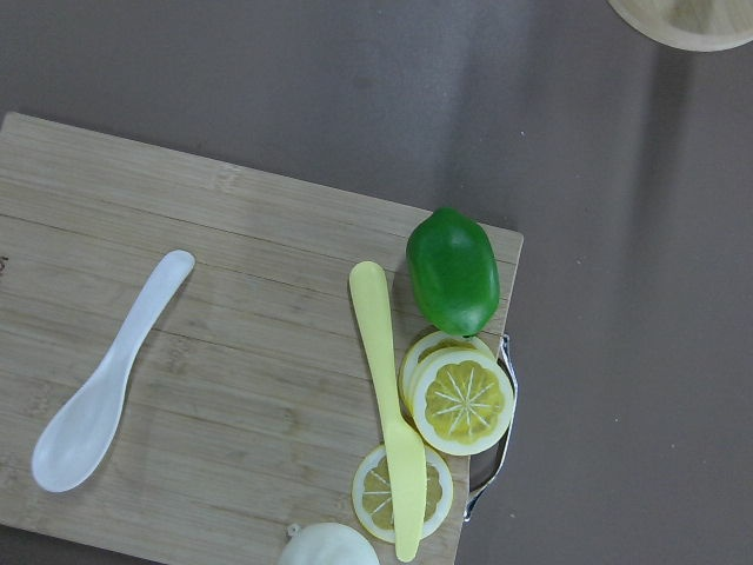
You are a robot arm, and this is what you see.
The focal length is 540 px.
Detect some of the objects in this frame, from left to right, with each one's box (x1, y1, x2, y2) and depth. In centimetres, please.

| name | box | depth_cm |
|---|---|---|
| wooden cutting board | [0, 114, 428, 565] | 32.4 |
| white spoon | [32, 250, 195, 492] | 31.4 |
| yellow knife | [349, 261, 426, 563] | 31.5 |
| lemon slice | [352, 444, 453, 544] | 31.7 |
| lemon slice | [399, 331, 495, 410] | 32.1 |
| green pepper | [406, 207, 500, 337] | 28.8 |
| lemon slice | [407, 347, 514, 456] | 31.1 |

